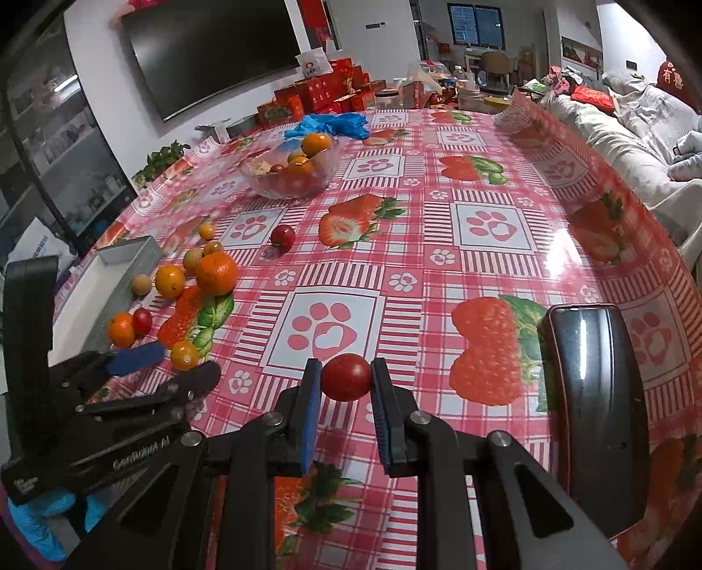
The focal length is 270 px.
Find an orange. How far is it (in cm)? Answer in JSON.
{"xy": [215, 276], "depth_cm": 20.9}
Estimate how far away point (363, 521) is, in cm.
10.3
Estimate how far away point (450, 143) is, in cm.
34.3
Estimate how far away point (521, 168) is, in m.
0.27
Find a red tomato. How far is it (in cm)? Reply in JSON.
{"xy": [142, 319], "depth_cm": 21.4}
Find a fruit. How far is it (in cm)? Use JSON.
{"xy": [347, 379], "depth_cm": 10.7}
